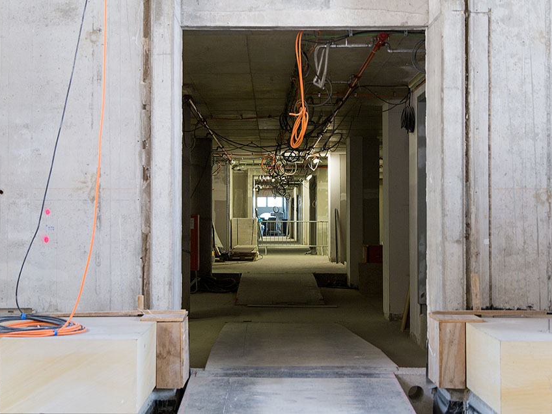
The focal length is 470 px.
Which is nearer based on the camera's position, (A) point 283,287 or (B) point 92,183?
(B) point 92,183

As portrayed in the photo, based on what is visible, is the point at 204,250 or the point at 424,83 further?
the point at 204,250

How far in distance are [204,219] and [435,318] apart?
8793 mm

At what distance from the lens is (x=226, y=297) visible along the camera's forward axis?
9.35 meters

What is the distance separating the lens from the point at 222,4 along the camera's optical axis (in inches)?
135

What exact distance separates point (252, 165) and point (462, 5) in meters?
14.1

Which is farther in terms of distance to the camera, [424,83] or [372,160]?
[372,160]

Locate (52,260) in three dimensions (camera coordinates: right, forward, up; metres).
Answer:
(-1.57, 3.28, -0.37)

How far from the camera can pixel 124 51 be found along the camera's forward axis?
3296 mm

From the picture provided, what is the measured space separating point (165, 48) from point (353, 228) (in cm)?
768

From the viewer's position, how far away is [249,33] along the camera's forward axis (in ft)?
15.6

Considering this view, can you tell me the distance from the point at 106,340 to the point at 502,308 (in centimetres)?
264

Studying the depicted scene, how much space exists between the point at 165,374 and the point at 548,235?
2.81 m

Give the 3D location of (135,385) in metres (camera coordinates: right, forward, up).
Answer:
(-0.73, 2.44, -0.93)

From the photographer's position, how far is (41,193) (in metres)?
3.29

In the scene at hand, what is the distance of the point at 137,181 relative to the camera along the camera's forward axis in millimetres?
3285

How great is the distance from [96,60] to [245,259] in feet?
38.3

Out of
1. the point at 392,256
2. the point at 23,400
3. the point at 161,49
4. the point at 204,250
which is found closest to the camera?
the point at 23,400

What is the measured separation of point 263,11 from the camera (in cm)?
341

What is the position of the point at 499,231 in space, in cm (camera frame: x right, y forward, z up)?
(160, 331, -17)

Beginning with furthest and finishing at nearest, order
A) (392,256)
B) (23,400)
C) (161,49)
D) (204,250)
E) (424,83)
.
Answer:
(204,250) > (392,256) > (424,83) > (161,49) > (23,400)

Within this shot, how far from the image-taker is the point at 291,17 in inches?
134

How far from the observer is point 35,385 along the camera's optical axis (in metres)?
2.38
